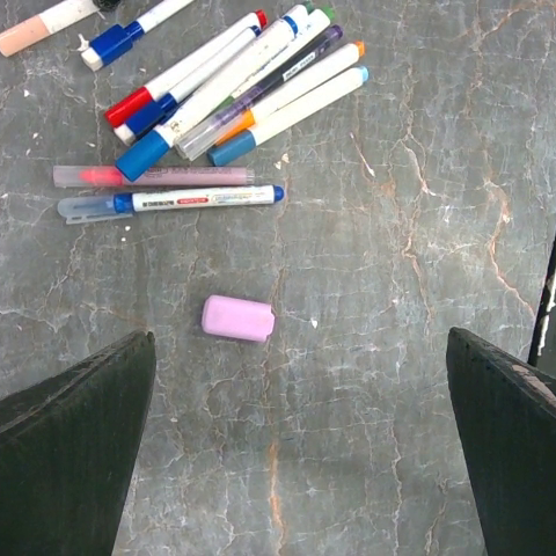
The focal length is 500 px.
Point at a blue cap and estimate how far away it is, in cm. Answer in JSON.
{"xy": [241, 144], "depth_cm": 31.6}
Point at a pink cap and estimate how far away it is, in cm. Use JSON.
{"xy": [238, 319], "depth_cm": 30.1}
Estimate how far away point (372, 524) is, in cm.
33.1
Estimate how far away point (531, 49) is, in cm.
37.6
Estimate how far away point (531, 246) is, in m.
0.367
